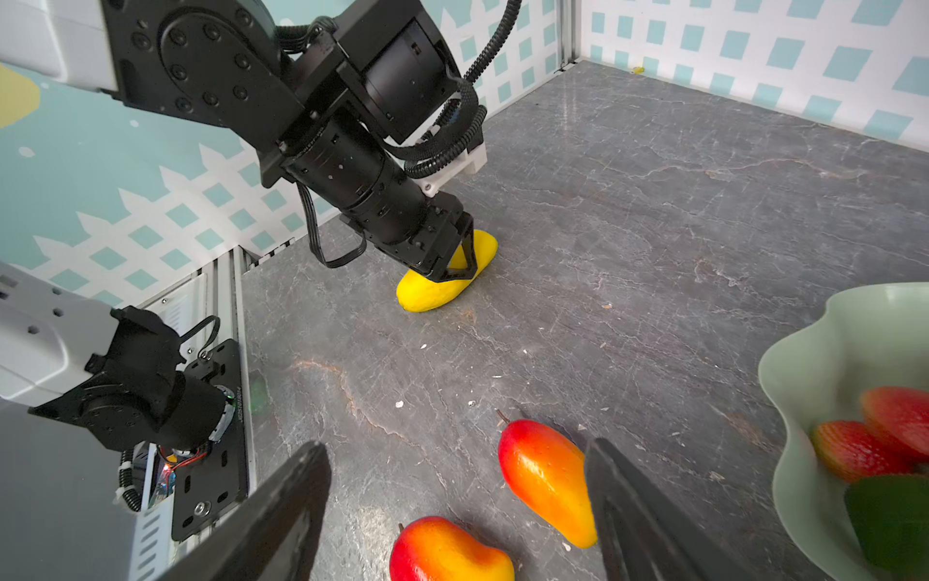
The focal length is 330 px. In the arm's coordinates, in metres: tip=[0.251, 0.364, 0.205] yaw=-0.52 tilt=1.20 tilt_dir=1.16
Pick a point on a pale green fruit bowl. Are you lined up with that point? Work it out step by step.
Pale green fruit bowl: at (817, 380)
Spot straight below the gripper: (528, 539)
Error right in the picture ≈ 0.199 m
Error up in the picture ≈ 0.073 m
Picture right, in the arm's axes = (cos(yaw), sin(yaw)) = (cos(-0.52), sin(-0.52)) = (0.868, -0.497)
Picture up, in the arm's axes = (-sin(yaw), cos(yaw)) = (0.497, 0.868)
Move = error right × picture right + error up × picture up = 0.199 × (0.868, -0.497) + 0.073 × (0.497, 0.868) = (0.209, -0.036) m
New position = tip + move = (0.251, 0.364) + (0.209, -0.036) = (0.460, 0.328) m
Distance to move = √(0.209² + (-0.036)²) = 0.212 m
Lined up (within 0.02 m)? 0.212 ≥ 0.02, so no
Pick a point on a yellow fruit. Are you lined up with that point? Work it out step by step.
Yellow fruit: at (424, 295)
Spot straight below the gripper: (528, 539)
Error right in the picture ≈ -0.084 m
Error up in the picture ≈ 0.199 m
Picture right, in the arm's axes = (cos(yaw), sin(yaw)) = (cos(-0.52), sin(-0.52)) = (0.868, -0.497)
Picture up, in the arm's axes = (-sin(yaw), cos(yaw)) = (0.497, 0.868)
Move = error right × picture right + error up × picture up = -0.084 × (0.868, -0.497) + 0.199 × (0.497, 0.868) = (0.026, 0.214) m
New position = tip + move = (0.251, 0.364) + (0.026, 0.214) = (0.277, 0.578) m
Distance to move = √(0.026² + 0.214²) = 0.216 m
Lined up (within 0.02 m)? 0.216 ≥ 0.02, so no
